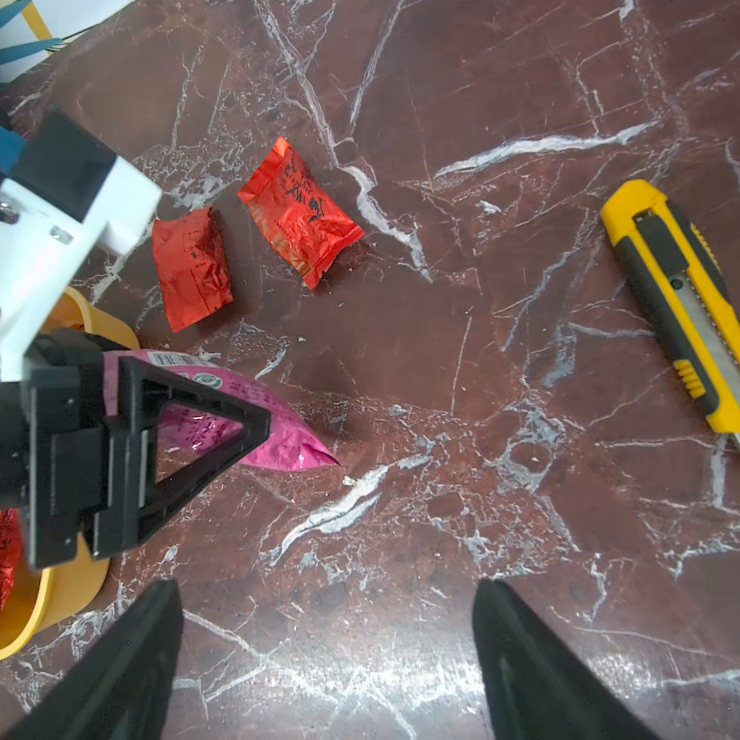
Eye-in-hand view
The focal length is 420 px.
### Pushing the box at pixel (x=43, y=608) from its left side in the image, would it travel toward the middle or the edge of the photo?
The middle

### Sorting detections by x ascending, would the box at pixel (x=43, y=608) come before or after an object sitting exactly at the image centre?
Before

